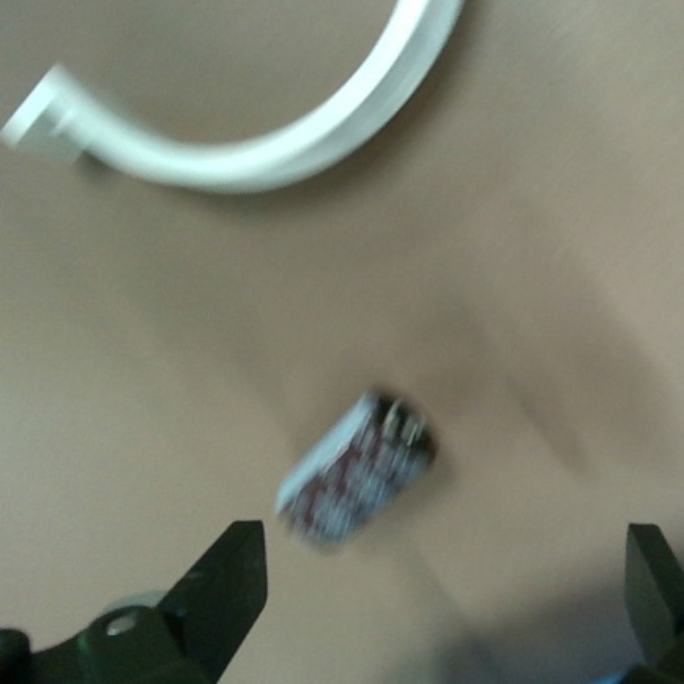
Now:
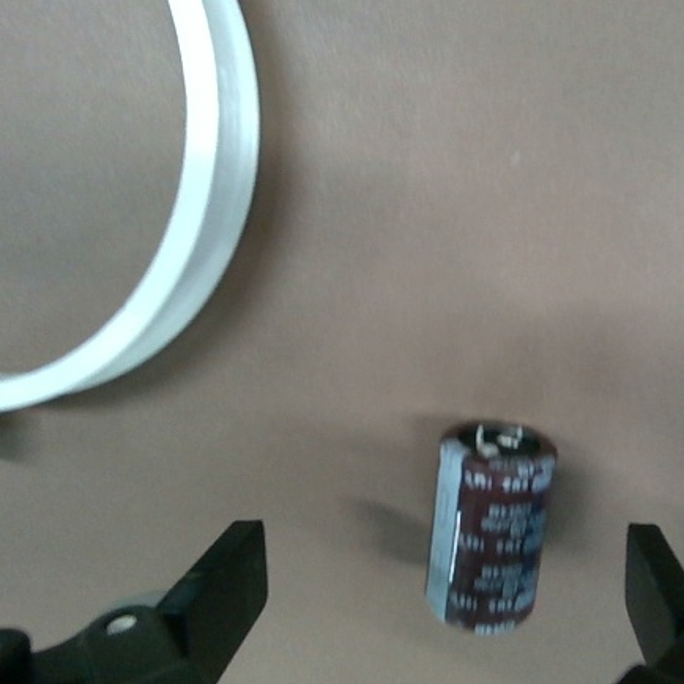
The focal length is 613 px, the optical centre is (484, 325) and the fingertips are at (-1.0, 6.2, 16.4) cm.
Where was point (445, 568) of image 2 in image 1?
[301, 483]
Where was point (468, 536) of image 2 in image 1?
[331, 476]
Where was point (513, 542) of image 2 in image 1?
[354, 504]
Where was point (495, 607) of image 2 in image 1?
[314, 534]
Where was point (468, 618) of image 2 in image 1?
[293, 524]
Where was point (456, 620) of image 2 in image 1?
[285, 519]
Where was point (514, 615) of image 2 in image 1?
[323, 549]
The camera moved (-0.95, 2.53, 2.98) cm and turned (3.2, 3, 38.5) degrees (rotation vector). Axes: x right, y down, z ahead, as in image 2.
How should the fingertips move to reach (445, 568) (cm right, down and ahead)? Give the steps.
Same point in image 1: (301, 483)
Lens distortion: small
With the camera's turn undone = (301, 483) rotated by (-3.2, -3, -38.5) degrees = (419, 613)
Shift in y = 613 - 568 = 45 px
Pixels from centre = 613 - 325 = 288 px
Depth = (focal length × move down - pixels from centre × move ahead) / shift = (613 × 2.53 - 288 × 2.98) / 45 = (1550.89 - 858.24) / 45 = 692.65 / 45 = 15.4 cm
Right of the camera = (x - centre x) × depth / focal length = (445 - 484) × 15.4 / 613 = -1.0 cm
Down from the camera = (y - centre y) × depth / focal length = (568 - 325) × 15.4 / 613 = 6.1 cm
Offset = (right, down, depth) - fingertips = (-1.0, 6.1, 15.4) - (-1.0, 6.2, 16.4) = (0.0, -0.1, -1.0) cm
Would closing now pinch that exact spot? yes
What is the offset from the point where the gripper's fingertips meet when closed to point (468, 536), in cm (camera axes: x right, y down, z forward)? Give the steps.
Same point in image 1: (331, 476)
Lens distortion: small
With the camera's turn undone = (331, 476) rotated by (-3.2, -3, -38.5) degrees = (439, 587)
Shift in y = 587 - 536 = 51 px
Pixels from centre = 587 - 325 = 262 px
Depth = (focal length × move down - pixels from centre × move ahead) / shift = (613 × 2.53 - 262 × 2.98) / 51 = (1550.89 - 780.76) / 51 = 770.13 / 51 = 15.1 cm
Right of the camera = (x - centre x) × depth / focal length = (468 - 484) × 15.1 / 613 = -0.4 cm
Down from the camera = (y - centre y) × depth / focal length = (536 - 325) × 15.1 / 613 = 5.2 cm
Offset = (right, down, depth) - fingertips = (-0.4, 5.2, 15.1) - (-1.0, 6.2, 16.4) = (0.6, -1.0, -1.3) cm
Would closing now pinch that exact spot? maybe
